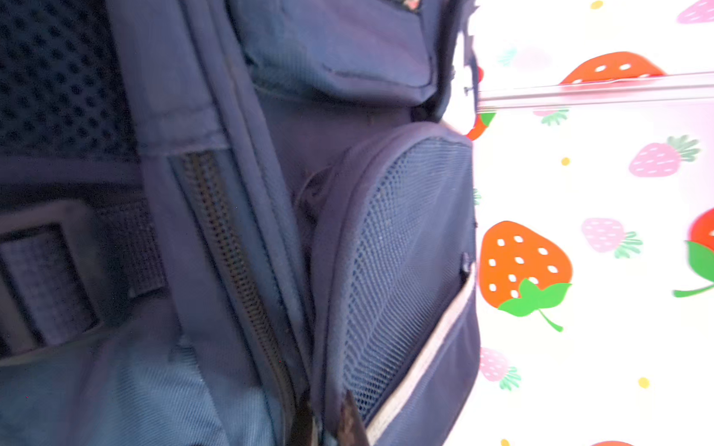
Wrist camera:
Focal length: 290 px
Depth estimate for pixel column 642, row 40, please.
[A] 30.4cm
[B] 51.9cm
B
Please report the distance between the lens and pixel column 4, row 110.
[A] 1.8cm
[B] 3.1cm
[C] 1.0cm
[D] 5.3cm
D
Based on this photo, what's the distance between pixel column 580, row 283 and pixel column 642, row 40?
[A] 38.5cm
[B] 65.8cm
A
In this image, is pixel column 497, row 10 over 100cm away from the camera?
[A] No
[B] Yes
A
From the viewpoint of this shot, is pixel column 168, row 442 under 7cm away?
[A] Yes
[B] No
B
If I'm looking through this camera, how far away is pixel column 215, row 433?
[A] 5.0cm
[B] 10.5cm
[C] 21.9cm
B
